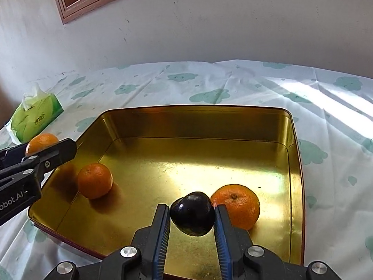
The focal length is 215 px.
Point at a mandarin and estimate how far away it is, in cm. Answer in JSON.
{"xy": [238, 205], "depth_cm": 15.5}
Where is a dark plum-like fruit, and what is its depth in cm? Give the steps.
Position in the image: (192, 214)
Edge pixels: (175, 225), (213, 206)
Apparent size = sqrt((213 - 175)**2 + (225 - 206)**2) = 42 px
Actual size ~ 2.3 cm
Depth = focal length * actual size / apparent size = 215 * 2.3 / 42 = 11.8 cm
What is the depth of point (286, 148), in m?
0.226
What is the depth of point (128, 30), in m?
0.624
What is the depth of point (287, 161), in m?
0.216
